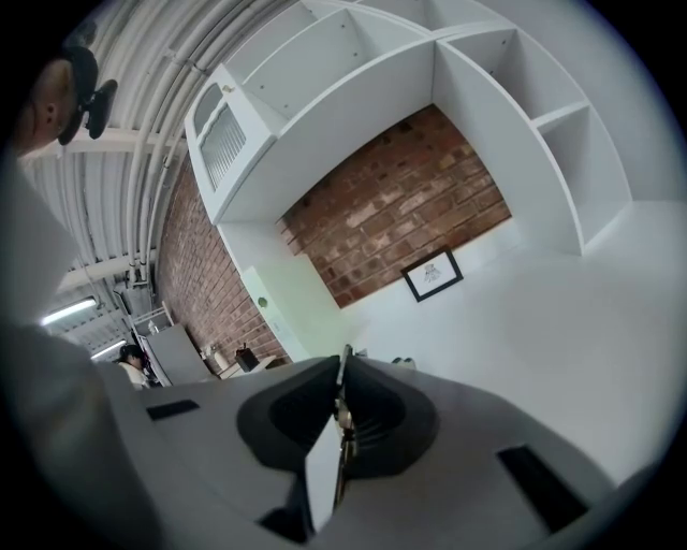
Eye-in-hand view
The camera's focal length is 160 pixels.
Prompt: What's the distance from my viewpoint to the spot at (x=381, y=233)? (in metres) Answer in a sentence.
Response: From the viewpoint of this photo, the spot at (x=381, y=233) is 0.546 metres away.

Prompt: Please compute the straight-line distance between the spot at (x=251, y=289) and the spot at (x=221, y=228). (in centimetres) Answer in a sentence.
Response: The spot at (x=251, y=289) and the spot at (x=221, y=228) are 21.1 centimetres apart.

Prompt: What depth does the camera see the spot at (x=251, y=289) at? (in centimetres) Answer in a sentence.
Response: In this image, the depth of the spot at (x=251, y=289) is roughly 35.6 centimetres.

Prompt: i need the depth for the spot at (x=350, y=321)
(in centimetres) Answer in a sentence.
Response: The distance from the camera to the spot at (x=350, y=321) is 58.3 centimetres.

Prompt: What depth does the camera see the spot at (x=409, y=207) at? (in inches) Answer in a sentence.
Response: Looking through the camera, the spot at (x=409, y=207) is about 19.4 inches away.

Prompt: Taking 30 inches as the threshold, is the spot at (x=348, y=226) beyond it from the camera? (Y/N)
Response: N

